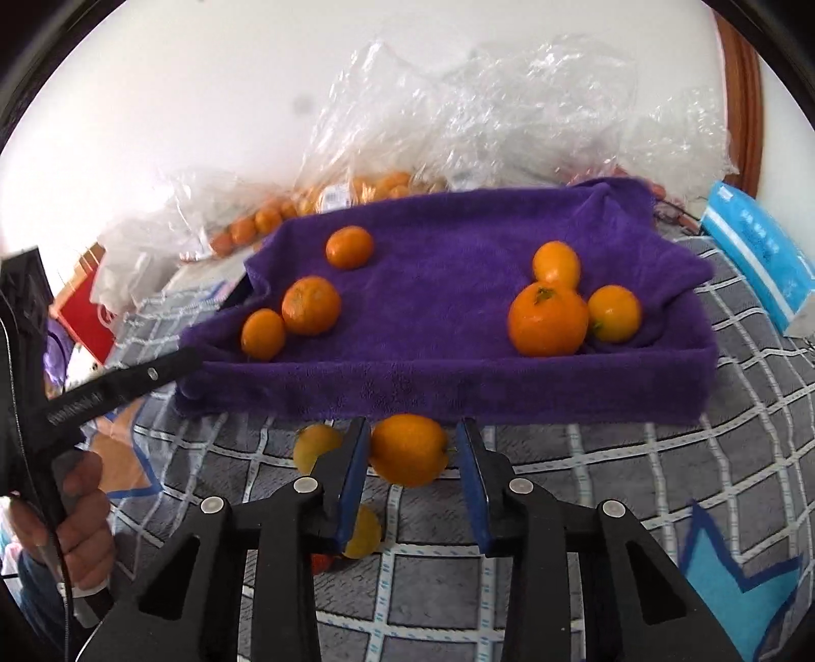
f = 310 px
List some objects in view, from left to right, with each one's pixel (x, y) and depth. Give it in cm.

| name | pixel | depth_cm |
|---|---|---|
| yellow fruit | [315, 440] | 12.8 |
| yellow fruit | [365, 539] | 10.9 |
| purple towel | [427, 285] | 22.6 |
| clear plastic bag | [556, 112] | 21.1 |

